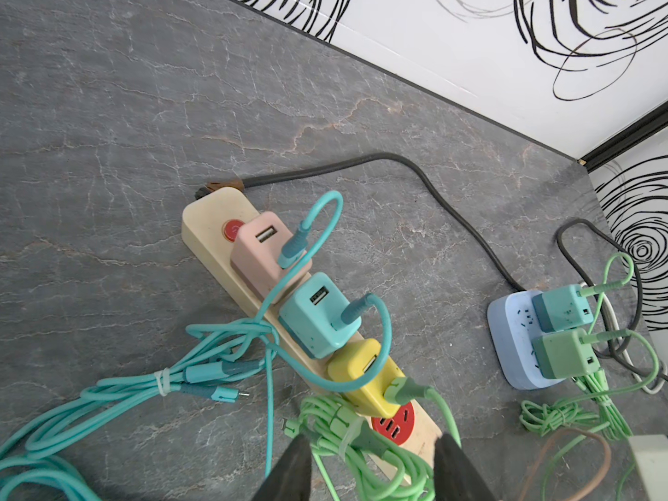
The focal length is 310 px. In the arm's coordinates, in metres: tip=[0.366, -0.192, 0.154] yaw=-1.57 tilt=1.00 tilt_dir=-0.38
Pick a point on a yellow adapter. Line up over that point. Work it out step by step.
Yellow adapter: pixel (351, 360)
Spot straight below the gripper: (273, 432)
Offset right in the picture ≈ 0.024 m
Offset up in the picture ≈ 0.035 m
Picture right, in the arm's axes = (cos(yaw), sin(yaw)) = (cos(-1.57), sin(-1.57)) = (0.001, -1.000)
Picture up, in the arm's axes = (-sin(yaw), cos(yaw)) = (1.000, 0.001)
Move = offset right * picture right + offset up * picture up = 0.024 * (0.001, -1.000) + 0.035 * (1.000, 0.001) = (0.035, -0.024) m
Target = tip + move = (0.366, -0.192) + (0.035, -0.024) = (0.401, -0.216) m
Length of the move = sqrt(0.035^2 + (-0.024)^2) = 0.042 m
Lined up to begin with (within 0.02 m)? 0.042 >= 0.02, so no
